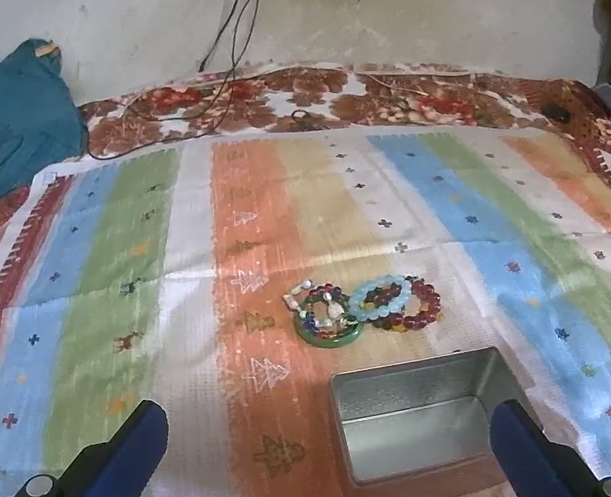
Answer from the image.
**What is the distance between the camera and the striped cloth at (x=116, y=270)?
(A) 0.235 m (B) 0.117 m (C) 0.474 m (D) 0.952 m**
(C) 0.474 m

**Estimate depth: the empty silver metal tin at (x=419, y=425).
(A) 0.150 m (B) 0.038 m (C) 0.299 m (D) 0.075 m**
(C) 0.299 m

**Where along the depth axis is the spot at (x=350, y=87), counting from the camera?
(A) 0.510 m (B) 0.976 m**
(B) 0.976 m

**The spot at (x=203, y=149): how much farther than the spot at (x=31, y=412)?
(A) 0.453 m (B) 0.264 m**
(A) 0.453 m

